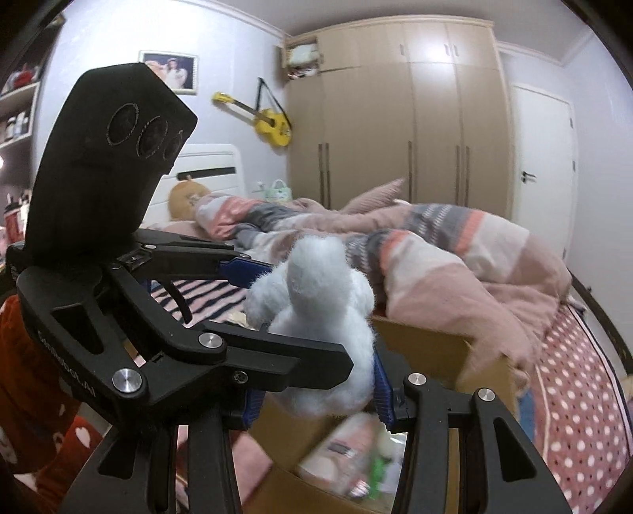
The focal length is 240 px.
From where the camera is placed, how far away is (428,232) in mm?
608

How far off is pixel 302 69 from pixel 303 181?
1.274 m

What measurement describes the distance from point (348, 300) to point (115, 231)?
11.7 cm

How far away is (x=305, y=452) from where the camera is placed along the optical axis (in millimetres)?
211

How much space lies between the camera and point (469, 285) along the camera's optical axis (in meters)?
0.333

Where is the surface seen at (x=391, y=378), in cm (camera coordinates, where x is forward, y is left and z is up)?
(8.0, -2.8, -3.9)

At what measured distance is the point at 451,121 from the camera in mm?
1483

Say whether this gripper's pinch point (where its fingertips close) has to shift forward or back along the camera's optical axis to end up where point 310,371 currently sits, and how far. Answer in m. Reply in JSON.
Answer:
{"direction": "back", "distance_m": 0.050}

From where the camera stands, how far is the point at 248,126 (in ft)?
6.006

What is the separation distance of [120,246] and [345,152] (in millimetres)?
2260

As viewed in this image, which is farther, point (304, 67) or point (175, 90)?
point (304, 67)

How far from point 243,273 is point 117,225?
8.1 cm

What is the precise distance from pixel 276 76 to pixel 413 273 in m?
2.577

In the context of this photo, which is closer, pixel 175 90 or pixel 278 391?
pixel 278 391

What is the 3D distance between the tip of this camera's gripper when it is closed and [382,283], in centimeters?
46.8

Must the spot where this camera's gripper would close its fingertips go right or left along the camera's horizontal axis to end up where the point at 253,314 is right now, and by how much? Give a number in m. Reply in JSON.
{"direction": "left", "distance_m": 0.032}

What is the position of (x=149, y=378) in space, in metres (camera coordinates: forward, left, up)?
(0.045, 0.041, -0.027)

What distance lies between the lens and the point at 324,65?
69.01 inches

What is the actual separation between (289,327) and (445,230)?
0.606m

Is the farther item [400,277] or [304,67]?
[304,67]

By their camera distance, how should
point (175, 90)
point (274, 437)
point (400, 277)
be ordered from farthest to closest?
1. point (175, 90)
2. point (400, 277)
3. point (274, 437)

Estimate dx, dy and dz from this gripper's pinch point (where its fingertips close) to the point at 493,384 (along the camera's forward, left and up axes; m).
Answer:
(0.021, -0.151, -0.062)

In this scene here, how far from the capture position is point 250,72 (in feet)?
5.355

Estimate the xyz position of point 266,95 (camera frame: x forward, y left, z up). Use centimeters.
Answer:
(186.3, 47.7, 167.5)

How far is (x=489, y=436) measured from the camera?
4.5cm

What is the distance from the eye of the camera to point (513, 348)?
0.791 ft

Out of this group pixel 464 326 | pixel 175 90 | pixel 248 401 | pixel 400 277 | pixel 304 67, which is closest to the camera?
pixel 248 401
